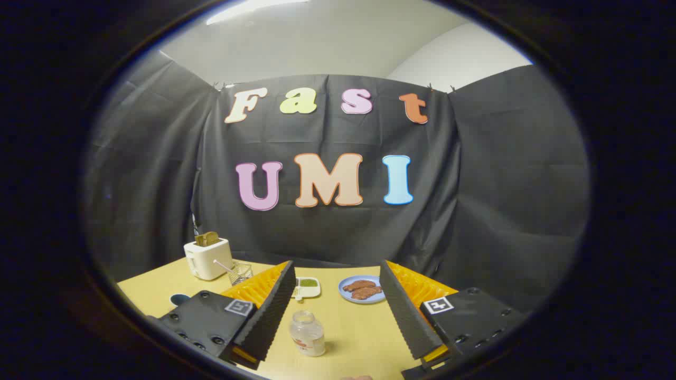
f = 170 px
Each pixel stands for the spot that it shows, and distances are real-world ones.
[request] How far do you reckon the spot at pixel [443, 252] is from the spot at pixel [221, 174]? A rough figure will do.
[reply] Roughly 59 inches.
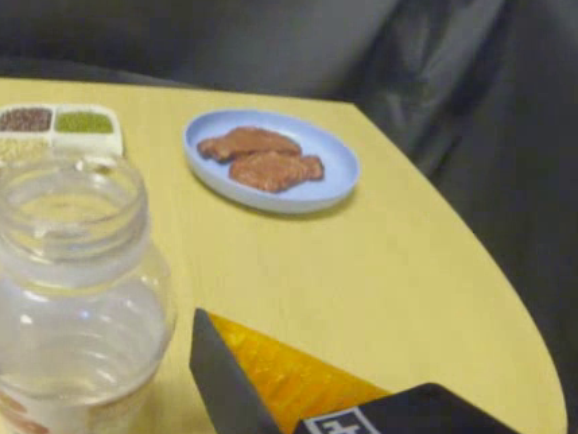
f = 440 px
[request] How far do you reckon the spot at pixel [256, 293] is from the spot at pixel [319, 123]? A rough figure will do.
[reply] Roughly 15 inches.
